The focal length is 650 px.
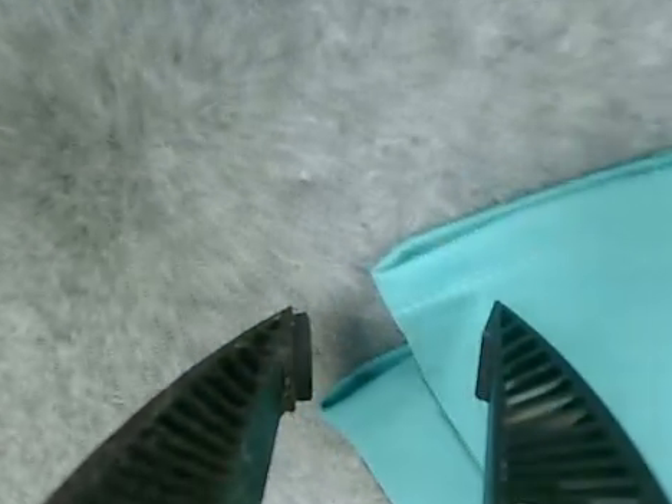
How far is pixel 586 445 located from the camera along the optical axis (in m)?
0.092

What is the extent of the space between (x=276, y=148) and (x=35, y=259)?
63mm

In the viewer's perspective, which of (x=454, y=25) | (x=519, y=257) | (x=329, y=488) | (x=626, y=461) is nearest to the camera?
(x=626, y=461)

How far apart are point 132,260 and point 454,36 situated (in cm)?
8.3

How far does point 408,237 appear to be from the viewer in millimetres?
135

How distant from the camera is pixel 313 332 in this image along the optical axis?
5.90 inches

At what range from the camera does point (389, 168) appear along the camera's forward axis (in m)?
0.127

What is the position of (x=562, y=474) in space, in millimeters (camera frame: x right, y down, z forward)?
(30, 30, 87)

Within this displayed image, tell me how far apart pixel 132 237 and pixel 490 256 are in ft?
0.250

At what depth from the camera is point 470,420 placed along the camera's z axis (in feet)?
0.520

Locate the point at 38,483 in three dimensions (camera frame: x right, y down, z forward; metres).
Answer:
(-0.085, 0.066, 0.190)

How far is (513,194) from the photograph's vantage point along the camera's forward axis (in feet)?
0.419

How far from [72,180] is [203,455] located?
7.0 cm

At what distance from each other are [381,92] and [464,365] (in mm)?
67

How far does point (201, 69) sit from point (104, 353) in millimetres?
77

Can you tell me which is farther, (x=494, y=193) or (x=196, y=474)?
(x=494, y=193)

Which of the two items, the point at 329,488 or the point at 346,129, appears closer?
the point at 346,129

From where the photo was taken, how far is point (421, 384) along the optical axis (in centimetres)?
15.5

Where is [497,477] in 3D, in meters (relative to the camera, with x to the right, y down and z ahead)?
(0.022, 0.030, 0.087)

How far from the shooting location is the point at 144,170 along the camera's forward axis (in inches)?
5.21

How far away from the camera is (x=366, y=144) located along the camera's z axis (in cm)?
12.5

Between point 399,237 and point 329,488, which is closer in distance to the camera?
point 399,237

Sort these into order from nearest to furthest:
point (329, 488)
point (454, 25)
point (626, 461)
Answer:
point (626, 461) → point (454, 25) → point (329, 488)
